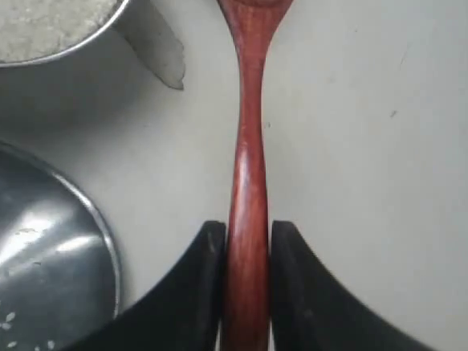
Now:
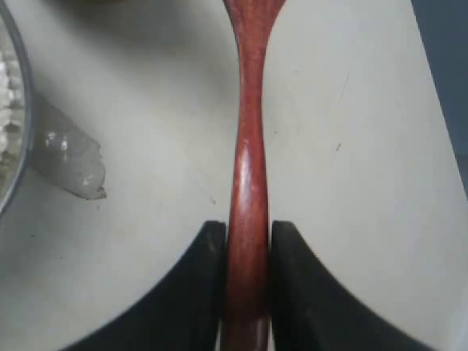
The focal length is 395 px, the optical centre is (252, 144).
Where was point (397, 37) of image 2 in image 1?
[462, 23]
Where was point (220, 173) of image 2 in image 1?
[278, 101]
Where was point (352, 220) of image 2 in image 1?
[407, 190]
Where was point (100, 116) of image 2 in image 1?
[187, 24]
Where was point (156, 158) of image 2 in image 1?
[226, 71]
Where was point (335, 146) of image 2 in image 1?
[392, 110]
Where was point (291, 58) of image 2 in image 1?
[352, 17]
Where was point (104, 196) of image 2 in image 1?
[182, 88]
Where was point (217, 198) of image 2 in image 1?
[274, 122]
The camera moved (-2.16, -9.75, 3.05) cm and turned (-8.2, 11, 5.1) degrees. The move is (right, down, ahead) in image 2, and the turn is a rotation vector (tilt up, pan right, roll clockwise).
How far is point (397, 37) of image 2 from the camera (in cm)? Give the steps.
In image 1: (462, 23)
Lens distortion: small
Corrected for the turn = (462, 23) rotated by (8.2, -11, -5.1) degrees = (368, -45)
Parallax in y = -45 - 37 = -82 px
Pixels from centre = -45 - 144 = -189 px
Depth = (focal length × move down - pixels from centre × move ahead) / parallax = (395 × (-9.75) - (-189) × 3.05) / (-82) = (-3851.25 - (-576.45)) / (-82) = -3274.8 / (-82) = 39.9 cm
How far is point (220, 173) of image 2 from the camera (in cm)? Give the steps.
In image 1: (278, 101)
Lens distortion: small
Corrected for the turn = (278, 101) rotated by (8.2, -11, -5.1) degrees = (195, 43)
Parallax in y = 43 - 173 = -130 px
Pixels from centre = 43 - 144 = -101 px
Depth = (focal length × move down - pixels from centre × move ahead) / parallax = (395 × (-9.75) - (-101) × 3.05) / (-130) = (-3851.25 - (-308.05)) / (-130) = -3543.2 / (-130) = 27.3 cm
